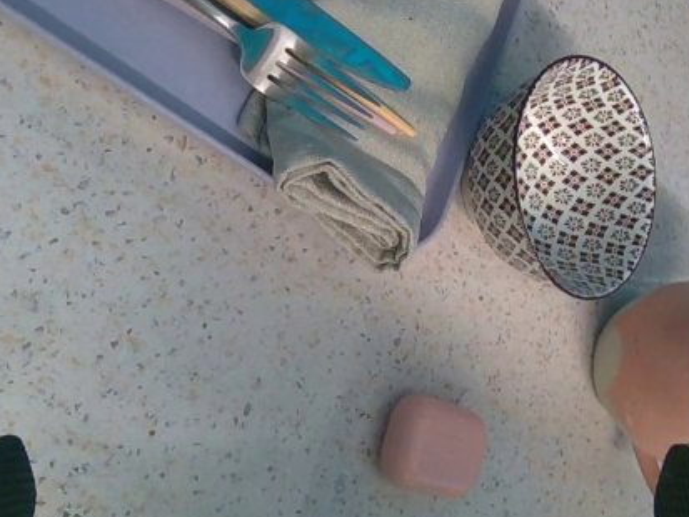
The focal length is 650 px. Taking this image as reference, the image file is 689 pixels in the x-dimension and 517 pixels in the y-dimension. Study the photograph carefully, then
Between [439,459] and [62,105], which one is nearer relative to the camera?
[62,105]

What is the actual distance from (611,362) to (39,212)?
0.329 m

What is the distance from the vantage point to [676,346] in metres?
0.359

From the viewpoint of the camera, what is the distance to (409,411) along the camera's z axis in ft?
1.018

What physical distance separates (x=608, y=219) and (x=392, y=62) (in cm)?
15.1

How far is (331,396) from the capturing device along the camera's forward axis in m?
0.301

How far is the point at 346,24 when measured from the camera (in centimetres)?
28.2

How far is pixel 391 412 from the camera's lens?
0.322 m

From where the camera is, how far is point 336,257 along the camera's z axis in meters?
0.301

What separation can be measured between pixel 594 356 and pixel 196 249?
275 millimetres

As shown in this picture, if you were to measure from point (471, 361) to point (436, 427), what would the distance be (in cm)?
5.5

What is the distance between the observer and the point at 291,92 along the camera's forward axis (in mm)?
260

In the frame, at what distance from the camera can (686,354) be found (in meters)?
0.353

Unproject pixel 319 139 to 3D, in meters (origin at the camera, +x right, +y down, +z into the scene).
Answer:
(-0.010, -0.047, 0.254)

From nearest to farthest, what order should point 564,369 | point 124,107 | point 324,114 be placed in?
point 124,107
point 324,114
point 564,369

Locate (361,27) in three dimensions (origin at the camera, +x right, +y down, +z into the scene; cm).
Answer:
(0.7, -10.3, 28.6)

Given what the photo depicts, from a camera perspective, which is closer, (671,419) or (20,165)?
(20,165)
